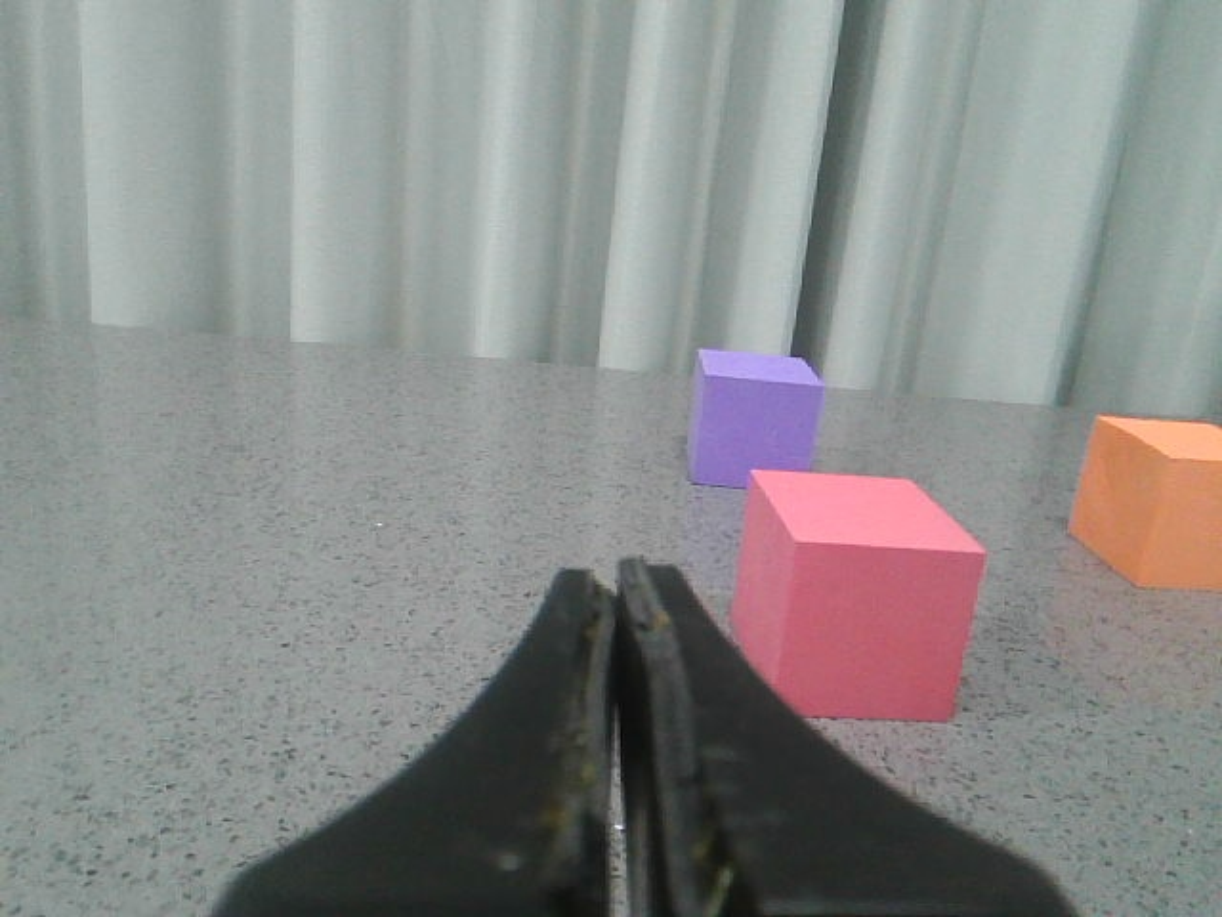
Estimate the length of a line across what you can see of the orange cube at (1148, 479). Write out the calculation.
Physical size ≈ 8.0 cm
Opposite edges: (1143, 585), (1152, 419)
Size in the image = sqrt((1152 - 1143)^2 + (585 - 419)^2) = 166 px
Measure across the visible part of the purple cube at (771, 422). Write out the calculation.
Physical size ≈ 6.5 cm
Opposite edges: (692, 415), (817, 427)
Size in the image = sqrt((817 - 692)^2 + (427 - 415)^2) = 126 px
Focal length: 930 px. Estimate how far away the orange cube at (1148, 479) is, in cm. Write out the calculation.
Depth = focal length * physical size / size in the image = 930 * 8.0 / 166 = 44.8 cm
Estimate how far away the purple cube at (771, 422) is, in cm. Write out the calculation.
Depth = focal length * physical size / size in the image = 930 * 6.5 / 126 = 48.0 cm
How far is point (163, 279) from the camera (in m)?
0.699
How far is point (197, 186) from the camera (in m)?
0.693
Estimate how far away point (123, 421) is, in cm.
50.0
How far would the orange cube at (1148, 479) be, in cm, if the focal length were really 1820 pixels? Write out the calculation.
Depth = focal length * physical size / size in the image = 1820 * 8.0 / 166 = 87.7 cm
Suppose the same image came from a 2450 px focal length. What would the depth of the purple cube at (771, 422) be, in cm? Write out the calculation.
Depth = focal length * physical size / size in the image = 2450 * 6.5 / 126 = 126.4 cm
